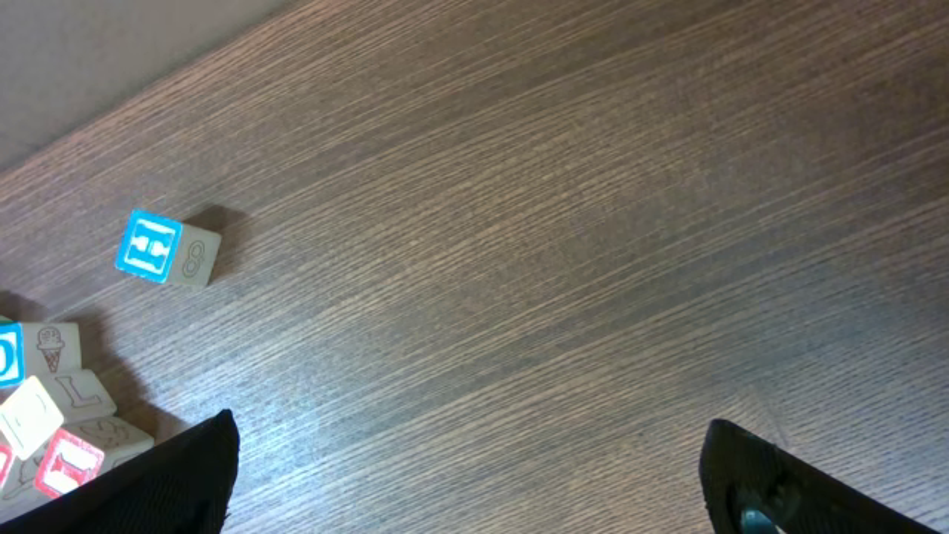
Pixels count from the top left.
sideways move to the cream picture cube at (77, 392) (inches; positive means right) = -7.9
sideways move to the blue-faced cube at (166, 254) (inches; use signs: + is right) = -5.7
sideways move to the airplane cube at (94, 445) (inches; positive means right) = -7.0
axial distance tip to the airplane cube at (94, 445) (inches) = 3.7
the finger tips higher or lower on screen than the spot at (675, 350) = lower
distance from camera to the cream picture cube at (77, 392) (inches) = 9.5
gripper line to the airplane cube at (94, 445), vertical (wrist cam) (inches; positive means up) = -3.9
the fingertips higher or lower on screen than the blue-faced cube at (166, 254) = lower
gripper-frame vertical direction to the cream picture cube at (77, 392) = down
